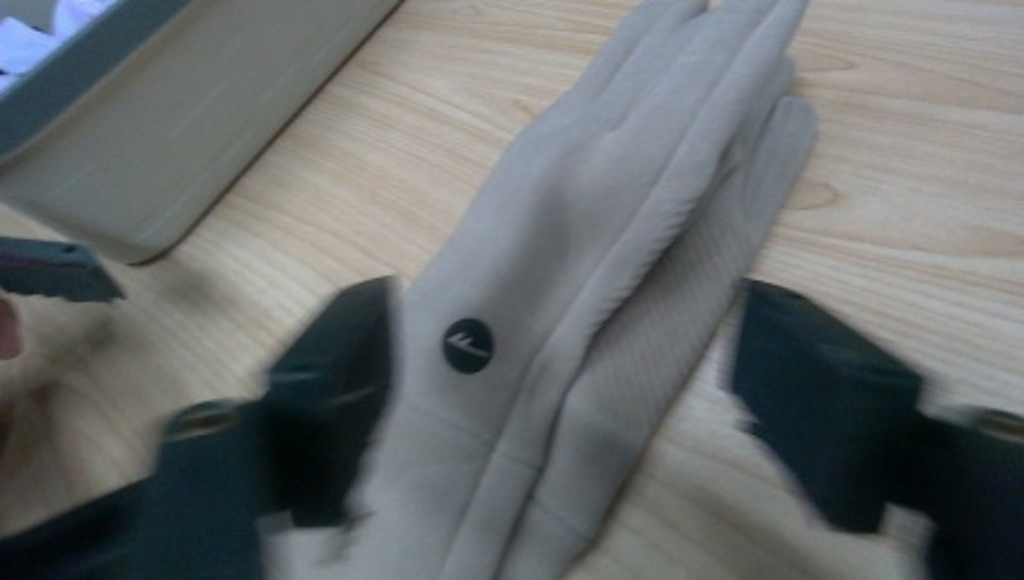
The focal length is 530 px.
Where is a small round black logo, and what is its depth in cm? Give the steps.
Location: (467, 346)
Endpoints: (450, 327), (486, 363)
Apparent span = sqrt((486 - 450)^2 + (363 - 327)^2) = 51 px
Real span: about 1.4 cm
Depth = focal length * real span / apparent span = 530 * 1.4 / 51 = 14.5 cm
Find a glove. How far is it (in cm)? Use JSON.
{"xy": [604, 276], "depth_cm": 15.6}
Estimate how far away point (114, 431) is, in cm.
21.0
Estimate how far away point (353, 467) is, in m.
0.072
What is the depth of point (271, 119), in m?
0.279
